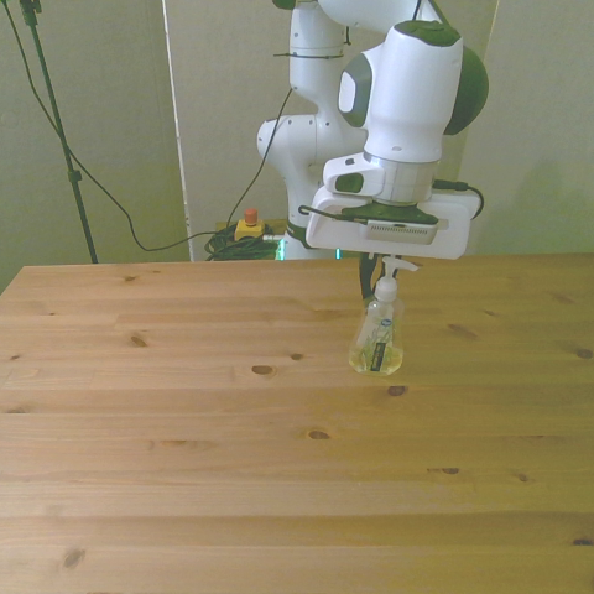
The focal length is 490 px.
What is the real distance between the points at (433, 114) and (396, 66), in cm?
6.1
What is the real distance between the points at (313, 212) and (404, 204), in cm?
10.4
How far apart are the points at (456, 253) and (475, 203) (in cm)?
6.2
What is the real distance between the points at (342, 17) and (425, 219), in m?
0.343
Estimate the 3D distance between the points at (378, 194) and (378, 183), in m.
0.013
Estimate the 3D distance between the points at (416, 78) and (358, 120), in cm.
9.2
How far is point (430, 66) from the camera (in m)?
0.475
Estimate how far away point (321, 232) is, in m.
0.604
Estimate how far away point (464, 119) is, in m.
0.590
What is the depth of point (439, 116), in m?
0.502
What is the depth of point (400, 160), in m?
0.523
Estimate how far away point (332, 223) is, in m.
0.597
